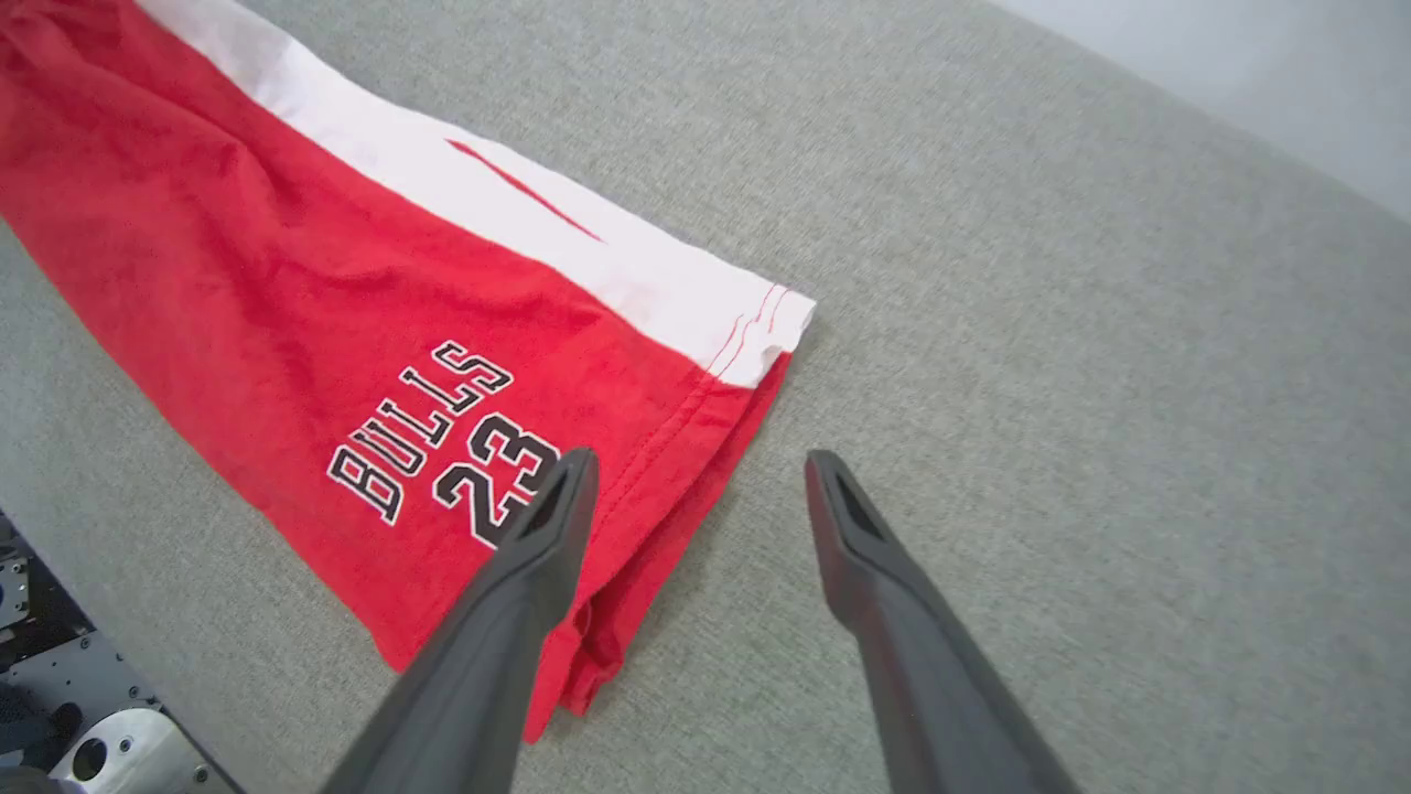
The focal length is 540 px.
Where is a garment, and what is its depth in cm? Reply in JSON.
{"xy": [330, 287], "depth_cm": 18.9}
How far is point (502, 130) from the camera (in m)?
0.221
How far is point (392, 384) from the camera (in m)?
0.181
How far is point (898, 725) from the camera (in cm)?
6.5
